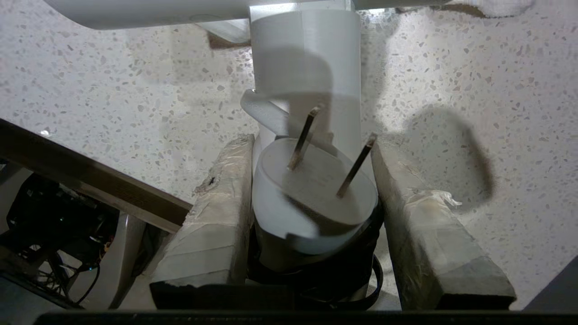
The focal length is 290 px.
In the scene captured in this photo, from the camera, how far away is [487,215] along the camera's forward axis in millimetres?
507

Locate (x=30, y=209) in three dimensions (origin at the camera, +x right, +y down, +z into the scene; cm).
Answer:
(-86.3, 15.6, 96.8)

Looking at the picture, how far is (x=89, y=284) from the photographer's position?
104.0 cm

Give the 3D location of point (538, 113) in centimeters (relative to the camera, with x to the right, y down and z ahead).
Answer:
(32.4, -6.5, 37.6)

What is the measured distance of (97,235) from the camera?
3.327ft

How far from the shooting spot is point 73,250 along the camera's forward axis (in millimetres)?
1035

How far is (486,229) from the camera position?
514mm

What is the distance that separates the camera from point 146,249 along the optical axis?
1016mm

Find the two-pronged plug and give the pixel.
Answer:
[316,190]

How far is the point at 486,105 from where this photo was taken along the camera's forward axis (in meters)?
0.44

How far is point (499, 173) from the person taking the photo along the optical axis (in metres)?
0.41
